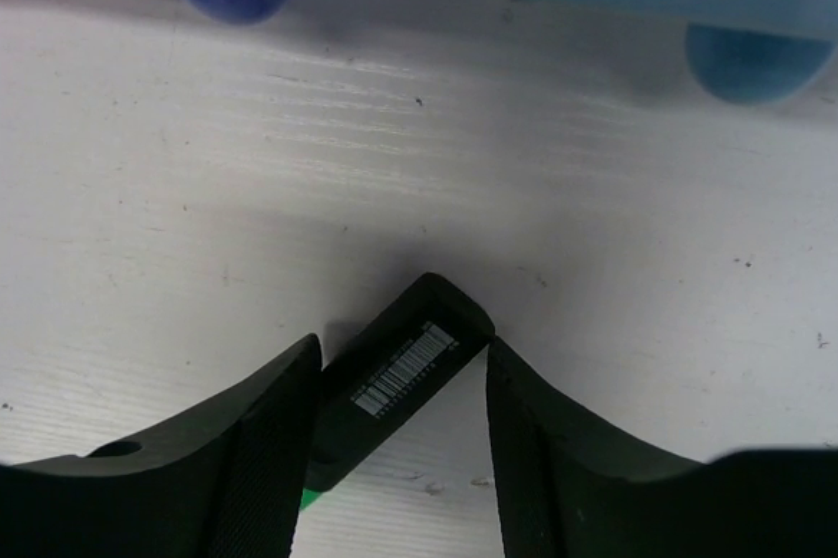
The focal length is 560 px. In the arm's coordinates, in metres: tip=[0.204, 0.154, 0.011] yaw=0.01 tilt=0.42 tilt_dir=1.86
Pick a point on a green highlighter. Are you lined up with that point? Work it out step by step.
Green highlighter: at (398, 366)
Where the gripper would land: (402, 350)
Offset right in the picture ≈ 0.001 m
Offset up in the picture ≈ 0.004 m
Picture right, in the arm's axes = (cos(yaw), sin(yaw)) = (cos(0.01), sin(0.01)) = (1.000, 0.010)
Picture up, in the arm's axes = (-sin(yaw), cos(yaw)) = (-0.010, 1.000)
Move = offset right * picture right + offset up * picture up = 0.001 * (1.000, 0.010) + 0.004 * (-0.010, 1.000) = (0.001, 0.004) m
Goal = tip + move = (0.204, 0.154) + (0.001, 0.004) = (0.205, 0.158) m
Distance to move = sqrt(0.001^2 + 0.004^2) = 0.004 m
Lined up (within 0.02 m)? 0.004 < 0.02, so yes
